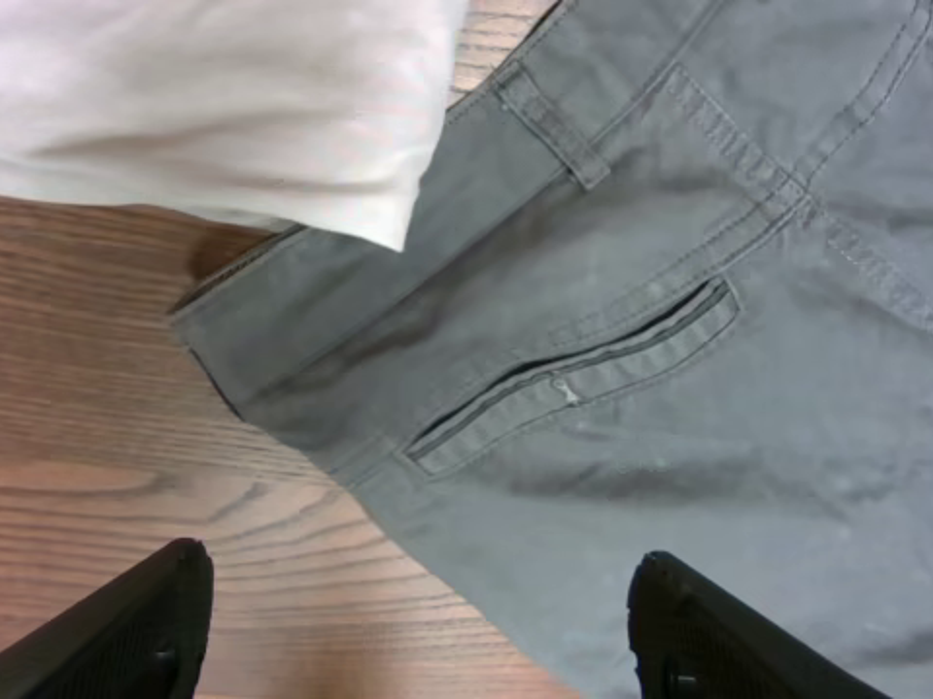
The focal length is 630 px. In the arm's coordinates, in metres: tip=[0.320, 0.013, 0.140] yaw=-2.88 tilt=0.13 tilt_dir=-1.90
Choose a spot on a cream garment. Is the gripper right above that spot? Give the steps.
Cream garment: at (243, 109)
Where the gripper would land: (395, 303)
Offset right in the picture ≈ -0.041 m
Offset up in the picture ≈ 0.067 m
Picture right, in the arm's axes = (cos(yaw), sin(yaw)) = (cos(-2.88), sin(-2.88)) = (-0.966, -0.259)
Picture up, in the arm's axes = (-sin(yaw), cos(yaw)) = (0.259, -0.966)
Move = offset right · picture right + offset up · picture up = -0.041 · (-0.966, -0.259) + 0.067 · (0.259, -0.966) = (0.057, -0.054) m
Goal = tip + move = (0.320, 0.013) + (0.057, -0.054) = (0.377, -0.041) m
Distance to move = √(0.057² + (-0.054)²) = 0.079 m
Lined up (within 0.02 m)? 0.079 ≥ 0.02, so no
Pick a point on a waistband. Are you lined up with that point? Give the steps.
Waistband: at (300, 294)
Where the gripper would land: (395, 303)
Offset right in the picture ≈ -0.035 m
Offset up in the picture ≈ 0.004 m
Picture right, in the arm's axes = (cos(yaw), sin(yaw)) = (cos(-2.88), sin(-2.88)) = (-0.966, -0.259)
Picture up, in the arm's axes = (-sin(yaw), cos(yaw)) = (0.259, -0.966)
Move = offset right · picture right + offset up · picture up = -0.035 · (-0.966, -0.259) + 0.004 · (0.259, -0.966) = (0.035, 0.005) m
Goal = tip + move = (0.320, 0.013) + (0.035, 0.005) = (0.355, 0.018) m
Distance to move = √(0.035² + 0.005²) = 0.035 m
Lined up (within 0.02 m)? 0.035 ≥ 0.02, so no
